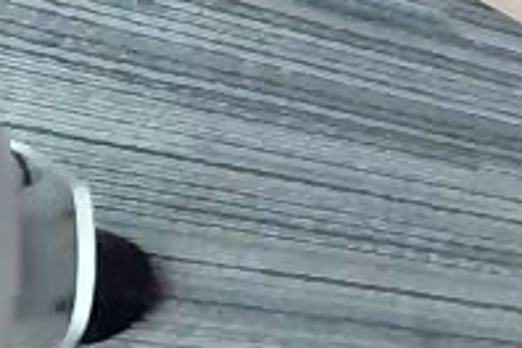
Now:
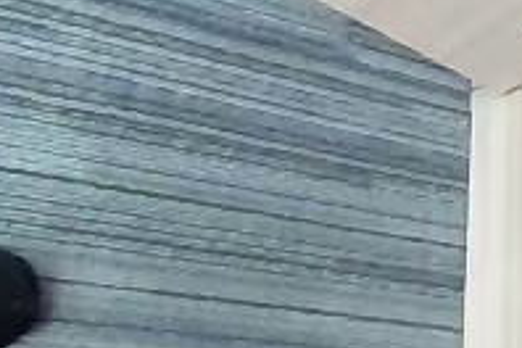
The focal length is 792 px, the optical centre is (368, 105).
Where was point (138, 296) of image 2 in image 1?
[248, 276]
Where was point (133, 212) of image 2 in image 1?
[241, 190]
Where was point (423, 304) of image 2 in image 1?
out of view
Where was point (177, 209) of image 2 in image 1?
[285, 188]
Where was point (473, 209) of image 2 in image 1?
out of view
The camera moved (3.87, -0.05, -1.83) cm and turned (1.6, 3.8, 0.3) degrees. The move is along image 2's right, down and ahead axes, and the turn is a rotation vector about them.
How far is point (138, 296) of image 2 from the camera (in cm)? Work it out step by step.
In image 1: (248, 276)
Lens distortion: small
Corrected for the turn = (248, 276) rotated by (-1.6, -3.8, -0.3) degrees = (194, 302)
Parallax in x = 194 − 138 = 56 px
Pixels from centre = 194 − 368 = -174 px
Depth = (focal length × move right − pixels from centre × move ahead) / parallax = (792 × 3.87 − (-174) × (-1.83)) / 56 = (3065.04 − 318.42) / 56 = 2746.62 / 56 = 49.0 cm
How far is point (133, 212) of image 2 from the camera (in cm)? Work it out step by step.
In image 1: (241, 190)
Lens distortion: small
Corrected for the turn = (241, 190) rotated by (-1.6, -3.8, -0.3) degrees = (186, 215)
Parallax in x = 186 − 133 = 53 px
Pixels from centre = 186 − 368 = -182 px
Depth = (focal length × move right − pixels from centre × move ahead) / parallax = (792 × 3.87 − (-182) × (-1.83)) / 53 = (3065.04 − 333.06) / 53 = 2731.98 / 53 = 51.5 cm
